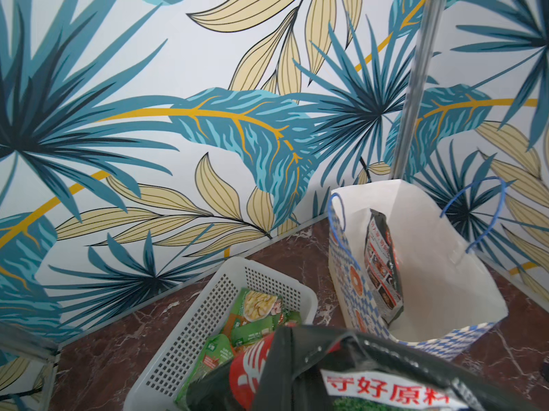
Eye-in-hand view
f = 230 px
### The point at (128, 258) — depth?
Estimated at 0.621 m.

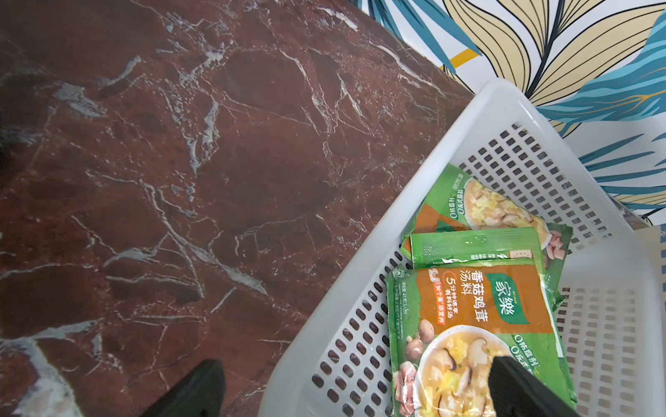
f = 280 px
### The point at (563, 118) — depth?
Estimated at 0.459 m.

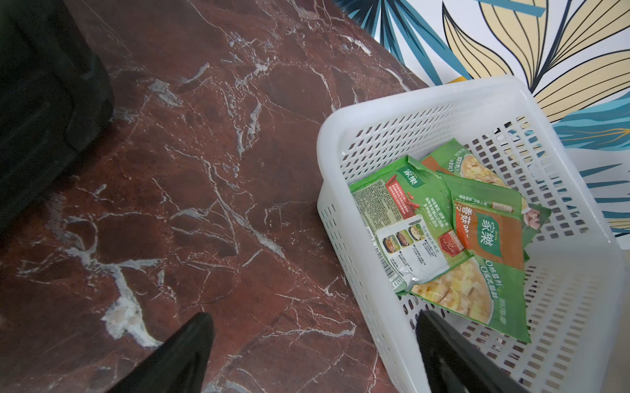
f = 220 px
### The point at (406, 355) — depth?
Estimated at 0.118 m.

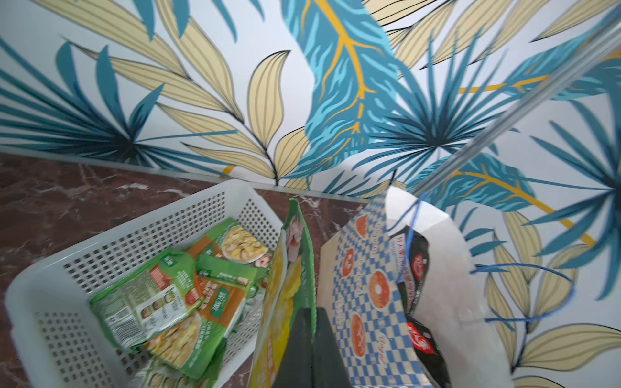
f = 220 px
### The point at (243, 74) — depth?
Estimated at 0.413 m.

